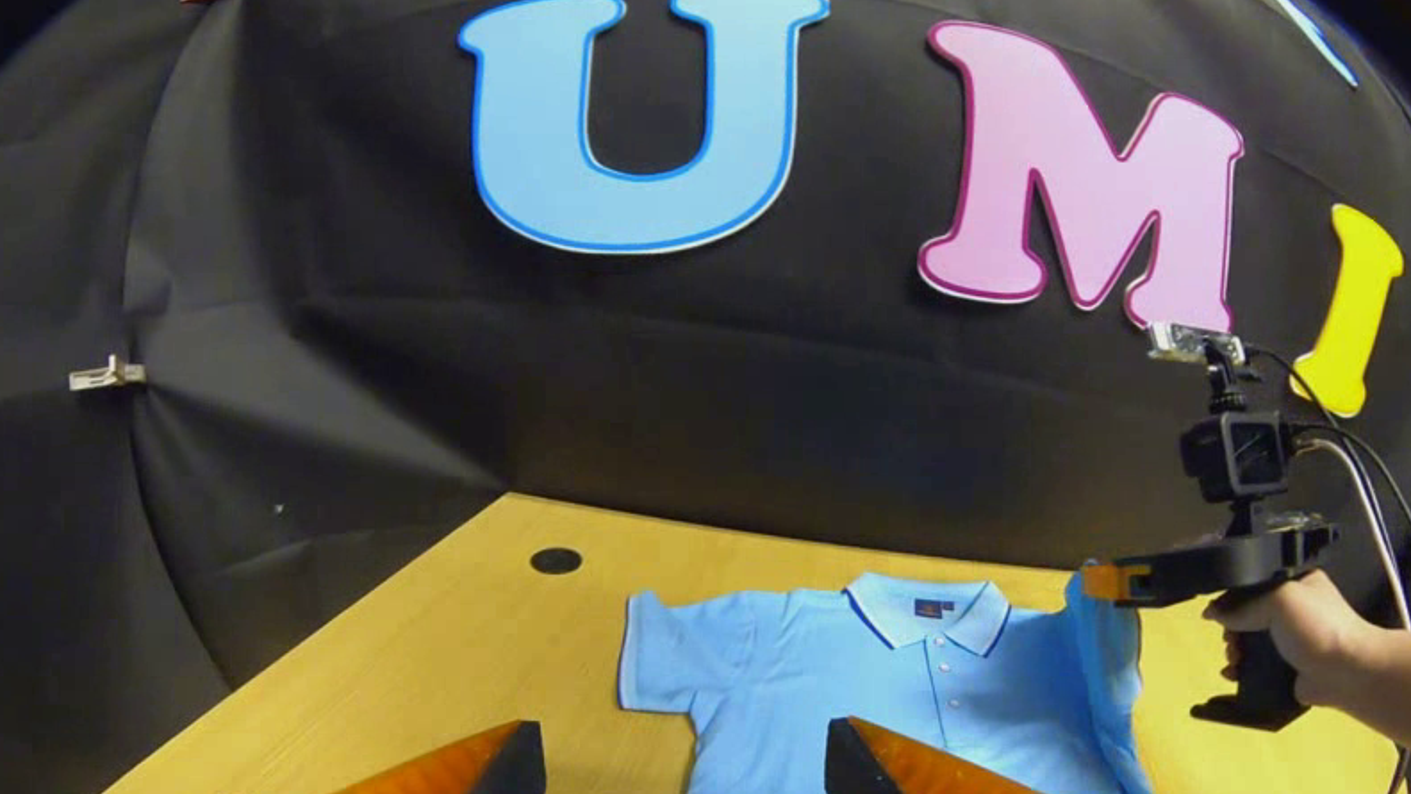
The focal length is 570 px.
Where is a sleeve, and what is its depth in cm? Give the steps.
Position in the image: (693, 643)
Edges: (621, 653), (753, 653)
Span in the image = 753 - 621 = 132 px
Real span ≈ 10.3 cm
Distance = focal length * real span / span in the image = 570 * 10.3 / 132 = 44.5 cm
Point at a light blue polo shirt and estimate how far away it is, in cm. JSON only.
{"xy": [994, 678], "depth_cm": 37.6}
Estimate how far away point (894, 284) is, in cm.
41.9
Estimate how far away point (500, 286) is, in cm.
48.9
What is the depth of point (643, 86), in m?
0.377
